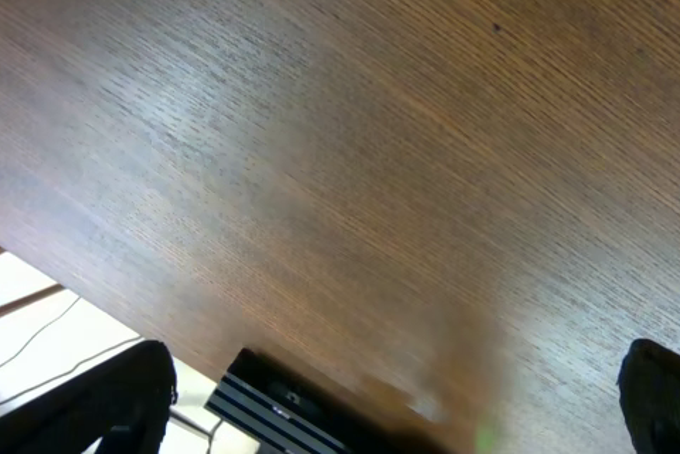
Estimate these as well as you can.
Am I to the right of the black bar near x=302, y=405, meaning I should slide left? Return a boolean.
=> True
If we only count the gripper's forward direction, how far is the black bar near x=302, y=405 from the fingertips in centimetres?
=> 15
